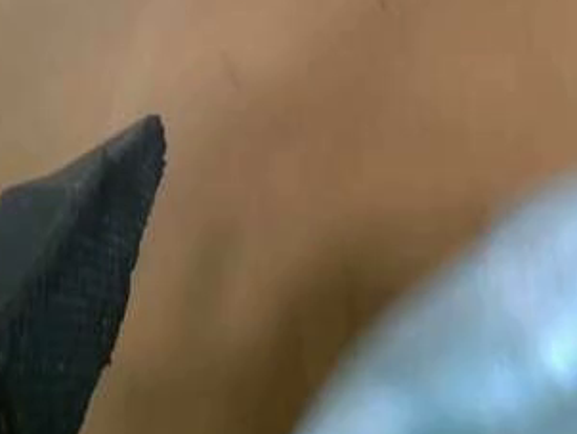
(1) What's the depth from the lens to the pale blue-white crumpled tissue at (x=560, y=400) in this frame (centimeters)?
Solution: 17.3 cm.
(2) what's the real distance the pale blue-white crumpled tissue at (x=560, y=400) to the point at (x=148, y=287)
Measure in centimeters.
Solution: 14.9 cm.
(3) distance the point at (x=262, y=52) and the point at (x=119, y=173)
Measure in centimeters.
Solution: 18.5 cm.
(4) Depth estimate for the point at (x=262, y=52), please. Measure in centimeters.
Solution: 28.1 cm.
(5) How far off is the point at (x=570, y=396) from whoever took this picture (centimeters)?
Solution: 17.3 cm.
